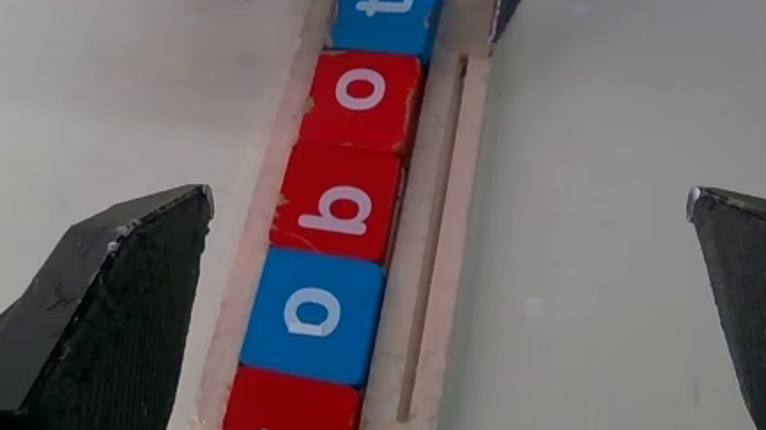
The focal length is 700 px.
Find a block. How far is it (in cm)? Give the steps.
Position in the image: (312, 324)
Edges: (255, 302), (376, 327)
Size in the image = √((376 − 255)² + (327 − 302)²) = 124 px
Physical size ≈ 3.2 cm
Distance = focal length × physical size ÷ size in the image = 700 × 3.2 ÷ 124 = 18.1 cm
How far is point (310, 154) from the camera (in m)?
0.194
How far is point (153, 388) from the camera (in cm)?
7.9
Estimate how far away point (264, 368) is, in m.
0.169
